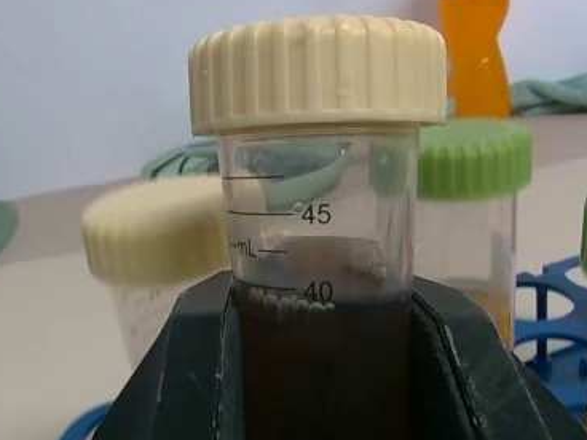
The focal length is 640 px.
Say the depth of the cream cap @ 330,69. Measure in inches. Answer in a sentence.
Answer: The distance between the lens and the cream cap @ 330,69 is 2.8 in.
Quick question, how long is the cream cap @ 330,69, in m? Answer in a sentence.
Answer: The longest visible dimension of the cream cap @ 330,69 is 0.032 m.
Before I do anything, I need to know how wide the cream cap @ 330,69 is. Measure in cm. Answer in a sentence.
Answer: To fit around the cream cap @ 330,69, the fingers should spread 1.1 cm.
